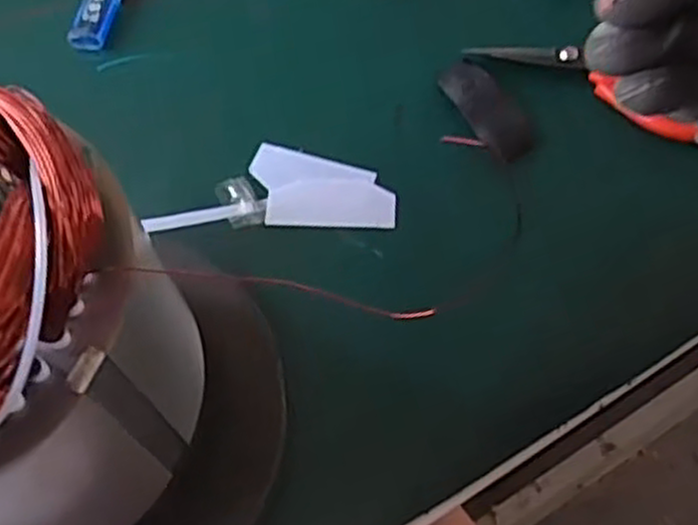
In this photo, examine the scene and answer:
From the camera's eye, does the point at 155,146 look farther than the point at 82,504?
Yes

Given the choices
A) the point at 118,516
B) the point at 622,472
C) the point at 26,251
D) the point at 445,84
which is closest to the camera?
the point at 26,251

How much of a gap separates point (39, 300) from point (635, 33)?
179 mm

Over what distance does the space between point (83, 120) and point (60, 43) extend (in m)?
0.06

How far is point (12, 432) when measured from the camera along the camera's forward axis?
0.790ft

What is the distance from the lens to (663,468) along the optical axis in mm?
1042

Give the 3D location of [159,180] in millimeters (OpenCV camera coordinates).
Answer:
(-110, -48, 460)

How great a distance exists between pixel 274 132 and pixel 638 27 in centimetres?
29.3

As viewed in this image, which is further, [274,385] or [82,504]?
[274,385]

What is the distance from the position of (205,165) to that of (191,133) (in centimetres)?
2.6

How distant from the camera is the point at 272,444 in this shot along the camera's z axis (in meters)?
0.37

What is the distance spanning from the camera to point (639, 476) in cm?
105.8

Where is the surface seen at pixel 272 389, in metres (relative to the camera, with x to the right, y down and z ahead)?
(-0.036, 0.060, 0.375)

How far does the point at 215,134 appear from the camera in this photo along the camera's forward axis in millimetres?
477

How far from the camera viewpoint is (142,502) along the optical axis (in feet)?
1.09

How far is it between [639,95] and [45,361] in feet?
0.63

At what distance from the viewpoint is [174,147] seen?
1.547 feet

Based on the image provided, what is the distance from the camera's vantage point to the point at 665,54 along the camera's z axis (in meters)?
0.22

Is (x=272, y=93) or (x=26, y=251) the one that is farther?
(x=272, y=93)

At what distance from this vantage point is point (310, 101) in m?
0.48

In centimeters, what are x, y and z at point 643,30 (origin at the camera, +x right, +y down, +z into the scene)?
(8.0, -6.3, 21.1)

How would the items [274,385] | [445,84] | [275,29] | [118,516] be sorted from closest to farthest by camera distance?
[118,516]
[274,385]
[445,84]
[275,29]

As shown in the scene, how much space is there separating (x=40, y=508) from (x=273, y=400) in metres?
0.11
